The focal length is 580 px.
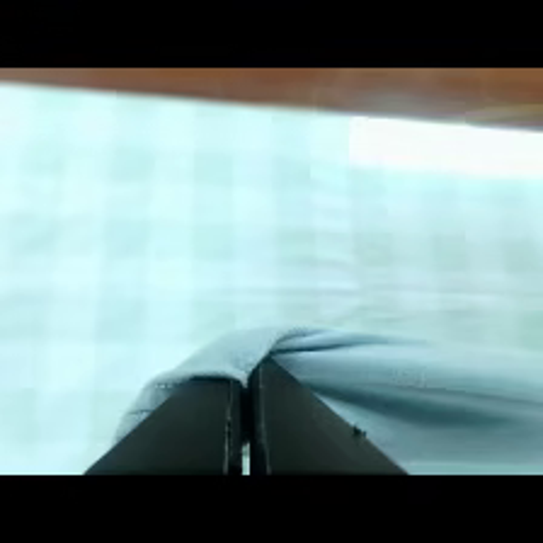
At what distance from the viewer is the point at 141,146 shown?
21.33 inches

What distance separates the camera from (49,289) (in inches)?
18.94

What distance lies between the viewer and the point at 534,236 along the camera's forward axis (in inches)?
22.79

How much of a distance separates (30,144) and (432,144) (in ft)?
1.29

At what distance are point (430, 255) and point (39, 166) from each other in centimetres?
36.7

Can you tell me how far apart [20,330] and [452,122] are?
46.9 cm

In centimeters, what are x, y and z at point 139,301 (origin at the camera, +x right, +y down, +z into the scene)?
(-9.5, 1.7, 48.9)

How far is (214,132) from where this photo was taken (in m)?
0.56

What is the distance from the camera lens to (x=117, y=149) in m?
0.54

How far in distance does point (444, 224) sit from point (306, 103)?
0.18 metres

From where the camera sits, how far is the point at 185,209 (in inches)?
20.78

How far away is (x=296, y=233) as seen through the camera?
537mm

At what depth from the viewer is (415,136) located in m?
0.60

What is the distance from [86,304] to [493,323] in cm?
36.3

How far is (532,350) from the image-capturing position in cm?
53.2

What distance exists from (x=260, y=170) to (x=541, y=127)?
0.32 metres

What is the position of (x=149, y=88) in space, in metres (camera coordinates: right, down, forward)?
(-0.101, -0.187, 0.564)

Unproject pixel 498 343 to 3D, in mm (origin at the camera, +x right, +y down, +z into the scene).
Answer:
(223, 56, 529)
